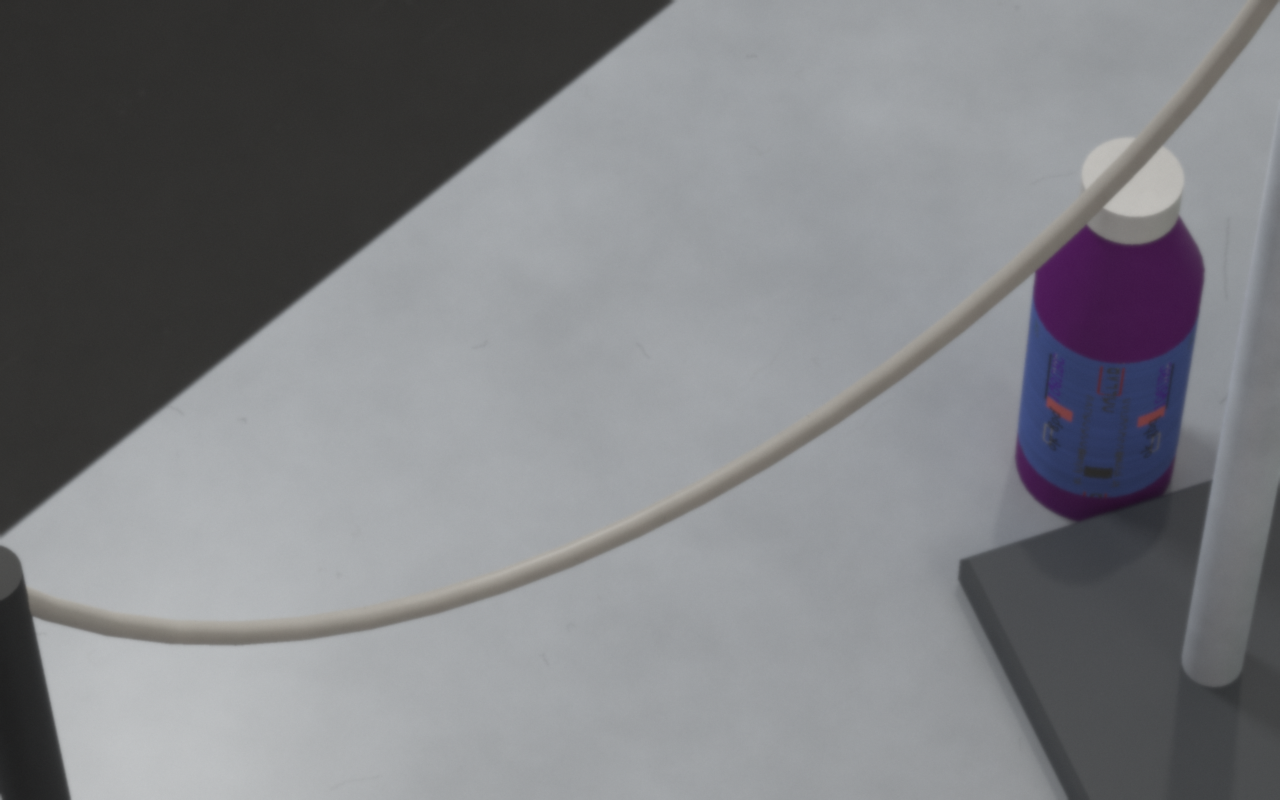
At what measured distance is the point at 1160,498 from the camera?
1.38 meters

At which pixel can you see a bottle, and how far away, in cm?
[1111, 347], 131.6 cm

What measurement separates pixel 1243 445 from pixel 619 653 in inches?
8.93

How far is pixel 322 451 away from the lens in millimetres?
1410

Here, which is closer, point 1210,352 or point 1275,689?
point 1275,689

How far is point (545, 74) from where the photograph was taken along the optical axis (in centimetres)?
259.5

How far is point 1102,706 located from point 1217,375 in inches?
5.69

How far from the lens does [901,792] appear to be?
1334mm

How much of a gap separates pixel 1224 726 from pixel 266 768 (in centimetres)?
29.1

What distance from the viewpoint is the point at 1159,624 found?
4.433ft

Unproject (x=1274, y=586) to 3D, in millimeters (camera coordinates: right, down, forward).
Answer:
(196, 58, 1359)

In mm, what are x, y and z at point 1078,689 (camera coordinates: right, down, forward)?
(134, 88, 1337)

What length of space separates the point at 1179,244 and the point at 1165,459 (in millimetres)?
97

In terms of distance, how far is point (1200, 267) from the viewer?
1.32 m

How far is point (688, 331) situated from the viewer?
143.7 centimetres

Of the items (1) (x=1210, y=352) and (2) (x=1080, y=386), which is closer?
(2) (x=1080, y=386)

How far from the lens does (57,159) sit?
255.8cm
